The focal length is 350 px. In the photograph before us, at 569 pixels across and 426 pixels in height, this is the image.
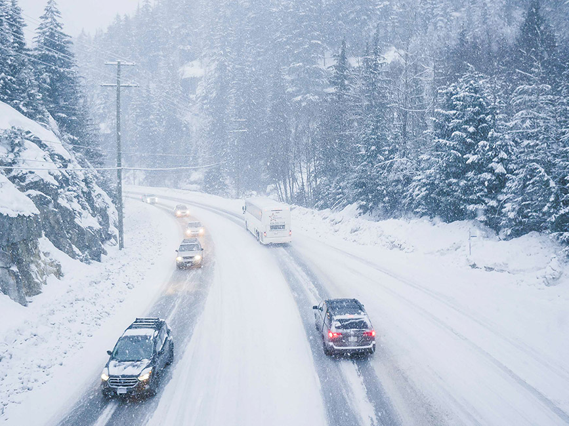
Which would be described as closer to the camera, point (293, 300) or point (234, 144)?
point (293, 300)

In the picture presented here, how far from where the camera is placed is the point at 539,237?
765 inches

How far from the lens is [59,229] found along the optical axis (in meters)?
19.5

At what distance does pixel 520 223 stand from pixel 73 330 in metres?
23.1

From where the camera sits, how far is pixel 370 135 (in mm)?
31483

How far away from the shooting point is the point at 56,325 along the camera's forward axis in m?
12.7

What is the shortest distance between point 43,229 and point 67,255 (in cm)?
204

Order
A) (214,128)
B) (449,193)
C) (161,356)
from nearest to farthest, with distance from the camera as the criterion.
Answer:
(161,356) < (449,193) < (214,128)

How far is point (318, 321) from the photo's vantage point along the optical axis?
1320 centimetres

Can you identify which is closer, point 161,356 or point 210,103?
point 161,356

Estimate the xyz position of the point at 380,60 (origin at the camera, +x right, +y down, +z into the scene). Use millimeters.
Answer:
(14834, -23927, 56920)

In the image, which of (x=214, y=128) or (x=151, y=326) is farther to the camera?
(x=214, y=128)

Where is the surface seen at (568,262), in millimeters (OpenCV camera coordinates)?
(12311, 2164, 16731)

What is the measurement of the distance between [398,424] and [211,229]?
30.2m

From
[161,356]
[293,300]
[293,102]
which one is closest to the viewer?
[161,356]

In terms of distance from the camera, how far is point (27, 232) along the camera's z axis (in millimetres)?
15781

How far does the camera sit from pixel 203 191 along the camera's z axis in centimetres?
6991

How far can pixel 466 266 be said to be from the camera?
65.6ft

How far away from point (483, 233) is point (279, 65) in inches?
2051

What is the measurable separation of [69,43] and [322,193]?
31.5 m

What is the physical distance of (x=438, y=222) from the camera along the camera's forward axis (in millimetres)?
25450

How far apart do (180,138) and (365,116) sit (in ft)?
171

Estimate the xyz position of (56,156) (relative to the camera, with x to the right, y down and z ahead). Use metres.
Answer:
(-14.93, -3.69, 21.74)
